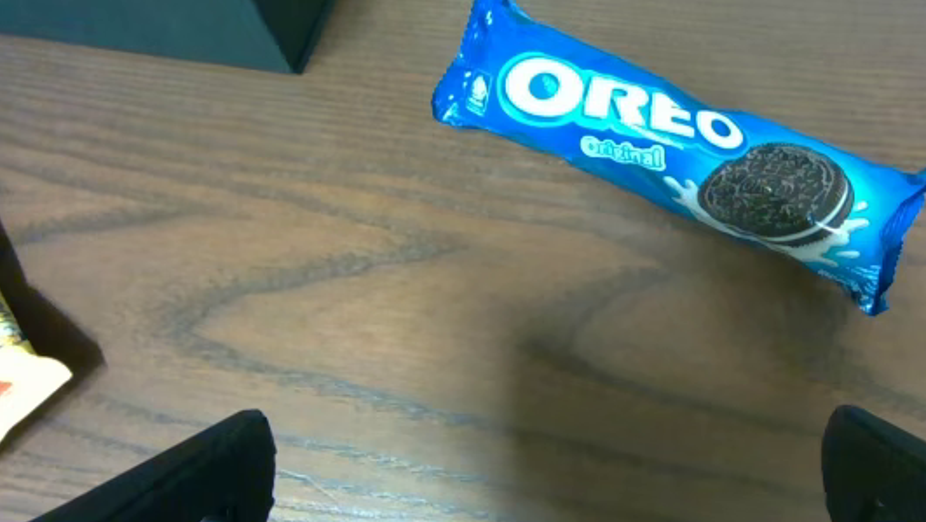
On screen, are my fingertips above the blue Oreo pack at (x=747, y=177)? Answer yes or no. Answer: no
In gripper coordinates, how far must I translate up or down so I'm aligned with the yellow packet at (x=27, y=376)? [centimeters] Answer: down: 4.6 centimeters
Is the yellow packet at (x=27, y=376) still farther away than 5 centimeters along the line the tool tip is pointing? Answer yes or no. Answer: yes
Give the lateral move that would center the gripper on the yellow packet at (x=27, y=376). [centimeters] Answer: left: 17.1 centimeters
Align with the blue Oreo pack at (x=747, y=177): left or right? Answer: right
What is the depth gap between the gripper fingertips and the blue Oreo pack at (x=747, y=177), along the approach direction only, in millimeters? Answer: approximately 109 millimeters
